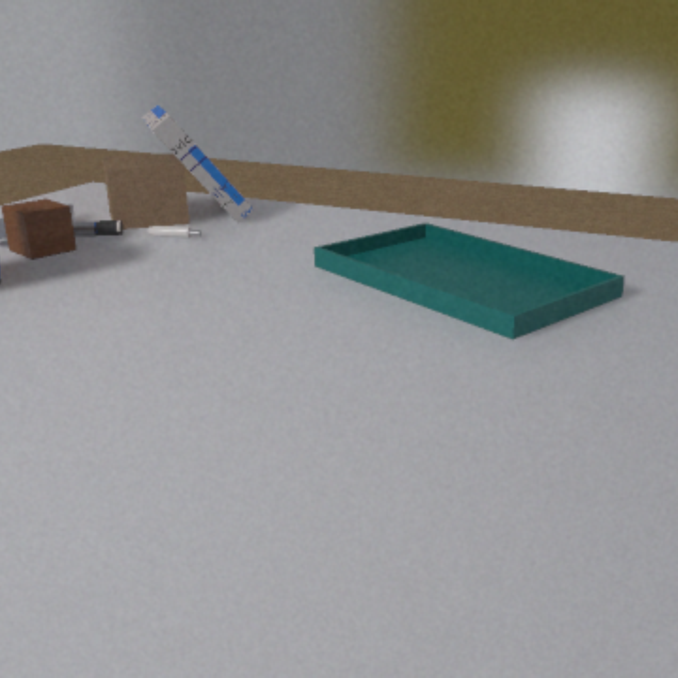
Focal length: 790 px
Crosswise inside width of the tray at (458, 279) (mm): 126
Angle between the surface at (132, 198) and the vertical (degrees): 0
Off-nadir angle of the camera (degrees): 68
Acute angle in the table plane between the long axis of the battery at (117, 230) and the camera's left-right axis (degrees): 3
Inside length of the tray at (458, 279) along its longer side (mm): 214
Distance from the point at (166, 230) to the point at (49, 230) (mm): 104
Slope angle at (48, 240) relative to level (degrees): 90
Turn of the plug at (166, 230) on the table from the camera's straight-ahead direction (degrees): 78
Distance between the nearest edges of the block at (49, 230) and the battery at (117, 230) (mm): 16
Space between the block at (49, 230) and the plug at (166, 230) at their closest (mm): 70
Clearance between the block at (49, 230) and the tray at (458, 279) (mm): 222
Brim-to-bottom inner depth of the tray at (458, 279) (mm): 13
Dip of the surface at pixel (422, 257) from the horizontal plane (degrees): 0
